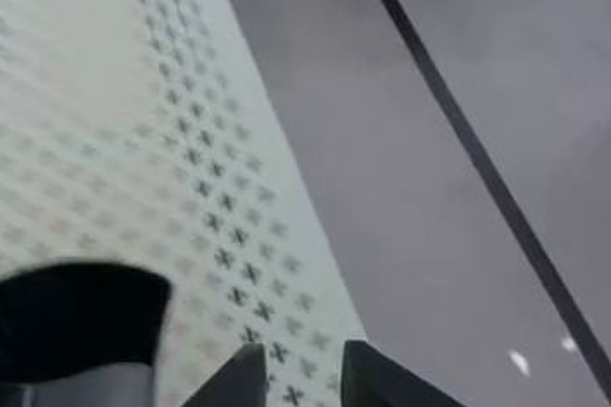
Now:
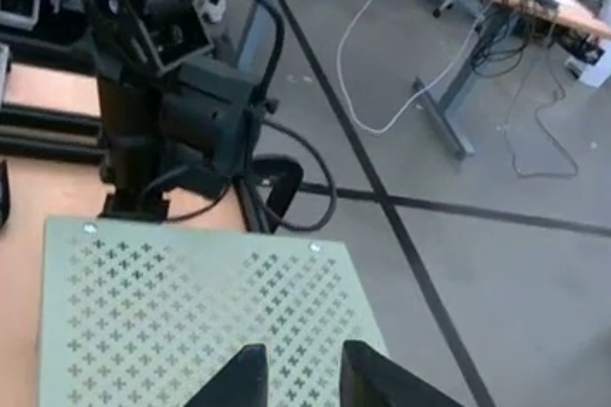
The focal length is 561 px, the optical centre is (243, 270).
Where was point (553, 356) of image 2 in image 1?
[576, 132]
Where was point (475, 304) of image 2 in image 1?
[487, 86]
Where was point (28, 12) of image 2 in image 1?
out of view
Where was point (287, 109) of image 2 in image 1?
out of view
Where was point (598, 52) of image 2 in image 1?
out of view
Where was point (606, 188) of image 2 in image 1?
out of view
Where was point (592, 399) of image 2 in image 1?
out of view
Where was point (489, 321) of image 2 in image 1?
[503, 103]
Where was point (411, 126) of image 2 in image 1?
out of view
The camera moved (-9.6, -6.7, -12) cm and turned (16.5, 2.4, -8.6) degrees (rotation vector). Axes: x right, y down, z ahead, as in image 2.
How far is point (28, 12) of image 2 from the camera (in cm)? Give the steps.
Match in image 1: out of view, so can't triangulate
Depth ≈ 205.0 cm
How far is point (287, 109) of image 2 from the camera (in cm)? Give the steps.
Match in image 1: out of view, so can't triangulate
Depth ≈ 261.1 cm
